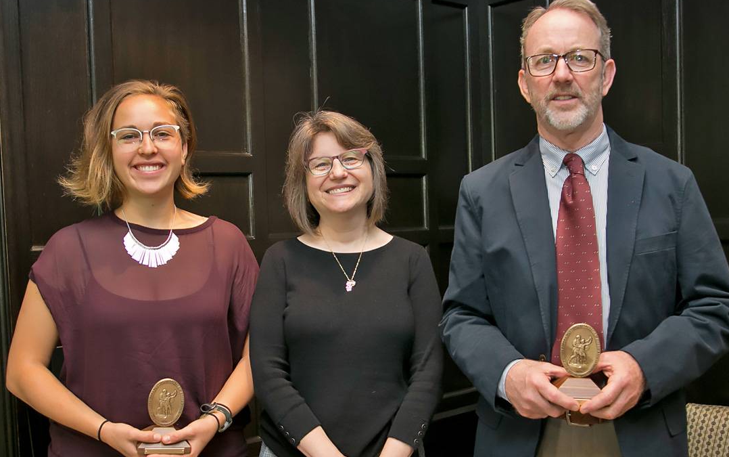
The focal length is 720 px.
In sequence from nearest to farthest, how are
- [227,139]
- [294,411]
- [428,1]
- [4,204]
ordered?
[294,411]
[4,204]
[227,139]
[428,1]

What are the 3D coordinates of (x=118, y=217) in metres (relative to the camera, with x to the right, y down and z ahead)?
(-0.76, -0.03, 2.21)

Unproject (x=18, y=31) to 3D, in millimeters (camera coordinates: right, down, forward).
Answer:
(-1217, -692, 2526)

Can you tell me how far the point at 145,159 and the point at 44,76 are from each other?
776mm

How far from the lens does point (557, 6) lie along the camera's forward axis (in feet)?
6.25

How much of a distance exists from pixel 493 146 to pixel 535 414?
99.3 inches

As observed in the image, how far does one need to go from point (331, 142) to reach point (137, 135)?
577 millimetres

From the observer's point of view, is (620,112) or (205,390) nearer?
(205,390)

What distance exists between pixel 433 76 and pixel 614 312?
2.39 meters

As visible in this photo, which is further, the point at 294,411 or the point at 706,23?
the point at 706,23

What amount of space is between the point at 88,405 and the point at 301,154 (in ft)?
3.12

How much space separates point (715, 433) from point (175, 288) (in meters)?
2.26

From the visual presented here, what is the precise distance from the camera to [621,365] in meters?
1.64

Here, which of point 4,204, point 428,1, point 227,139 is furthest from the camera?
point 428,1

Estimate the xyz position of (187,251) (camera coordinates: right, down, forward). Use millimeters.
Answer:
(-537, 70, 2179)

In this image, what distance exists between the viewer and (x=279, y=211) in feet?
10.6

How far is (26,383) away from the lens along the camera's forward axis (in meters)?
2.05

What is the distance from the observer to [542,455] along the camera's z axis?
5.98ft

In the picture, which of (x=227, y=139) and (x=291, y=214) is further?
(x=227, y=139)

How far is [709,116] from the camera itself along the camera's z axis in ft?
10.4

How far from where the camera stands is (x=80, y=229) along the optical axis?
2.17 m

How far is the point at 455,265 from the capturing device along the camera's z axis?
1971 millimetres

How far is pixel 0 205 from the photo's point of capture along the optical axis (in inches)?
96.8
